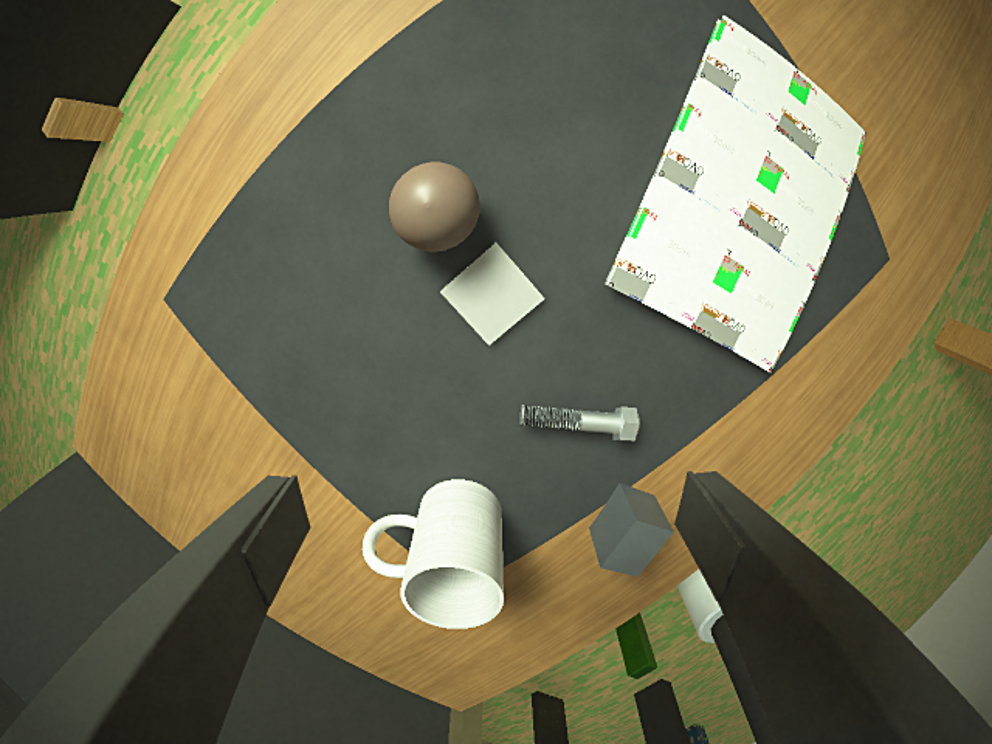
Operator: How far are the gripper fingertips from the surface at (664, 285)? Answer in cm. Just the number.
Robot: 24.8
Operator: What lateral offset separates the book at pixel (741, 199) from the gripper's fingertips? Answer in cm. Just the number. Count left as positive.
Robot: -18.4
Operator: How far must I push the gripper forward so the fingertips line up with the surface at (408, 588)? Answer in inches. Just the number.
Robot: 5.5
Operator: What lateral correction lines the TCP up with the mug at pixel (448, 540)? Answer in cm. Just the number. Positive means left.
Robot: 2.9
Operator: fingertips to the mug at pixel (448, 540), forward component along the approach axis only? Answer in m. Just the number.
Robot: 0.151
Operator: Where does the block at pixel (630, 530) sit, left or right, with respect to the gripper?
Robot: right
